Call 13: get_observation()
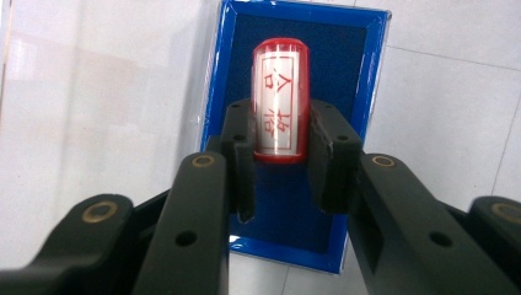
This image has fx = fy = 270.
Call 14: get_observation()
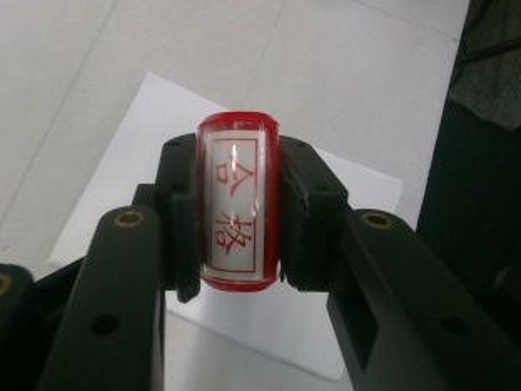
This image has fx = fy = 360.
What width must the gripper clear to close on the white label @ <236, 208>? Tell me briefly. About 0.6 inches across.
